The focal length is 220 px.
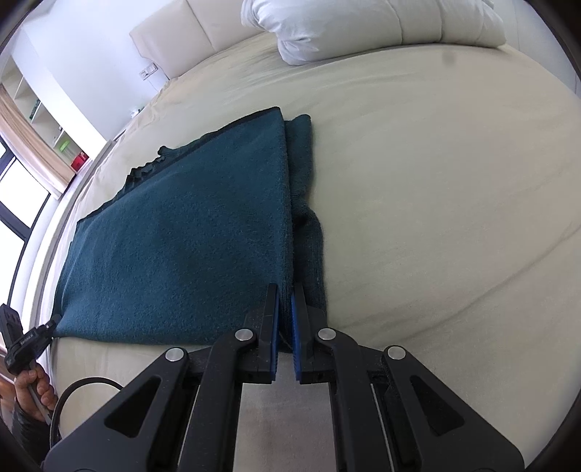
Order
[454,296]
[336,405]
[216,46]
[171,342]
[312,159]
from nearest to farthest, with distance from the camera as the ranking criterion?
[336,405], [454,296], [171,342], [312,159], [216,46]

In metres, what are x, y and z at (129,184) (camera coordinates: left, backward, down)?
(0.307, -0.361, -0.099)

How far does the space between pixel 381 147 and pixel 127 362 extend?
33.6 cm

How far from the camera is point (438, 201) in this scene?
137mm

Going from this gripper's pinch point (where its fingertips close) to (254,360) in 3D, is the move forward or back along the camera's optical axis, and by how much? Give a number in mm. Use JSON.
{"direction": "back", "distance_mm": 58}

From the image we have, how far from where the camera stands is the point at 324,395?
10.4cm

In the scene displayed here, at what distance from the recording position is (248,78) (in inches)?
18.55

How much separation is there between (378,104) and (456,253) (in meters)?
0.197

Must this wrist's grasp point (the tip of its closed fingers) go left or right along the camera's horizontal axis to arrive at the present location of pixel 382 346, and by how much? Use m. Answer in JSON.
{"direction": "right", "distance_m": 0.054}

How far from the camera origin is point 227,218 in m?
0.189

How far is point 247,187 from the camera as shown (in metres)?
0.203

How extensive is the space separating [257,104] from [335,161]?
221 millimetres

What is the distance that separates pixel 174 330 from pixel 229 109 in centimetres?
37.9

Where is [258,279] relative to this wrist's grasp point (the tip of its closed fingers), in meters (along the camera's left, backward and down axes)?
(0.019, -0.024, -0.006)

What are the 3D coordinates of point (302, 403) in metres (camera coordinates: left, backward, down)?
(-0.011, -0.105, 0.099)

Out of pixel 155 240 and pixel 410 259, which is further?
pixel 155 240

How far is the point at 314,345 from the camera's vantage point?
79 mm

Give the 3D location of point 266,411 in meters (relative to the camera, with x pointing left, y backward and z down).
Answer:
(0.011, -0.107, 0.109)

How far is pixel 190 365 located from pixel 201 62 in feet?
6.006

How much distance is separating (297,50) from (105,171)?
2.278ft

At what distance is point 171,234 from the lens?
0.690 feet

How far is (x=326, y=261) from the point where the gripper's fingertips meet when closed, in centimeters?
3.8

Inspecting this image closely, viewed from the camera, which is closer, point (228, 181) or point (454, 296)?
point (454, 296)

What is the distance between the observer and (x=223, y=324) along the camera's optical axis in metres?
0.147

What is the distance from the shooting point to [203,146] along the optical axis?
0.294 m

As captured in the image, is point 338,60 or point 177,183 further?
point 338,60

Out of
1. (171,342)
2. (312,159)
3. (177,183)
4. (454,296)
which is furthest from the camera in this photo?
(177,183)
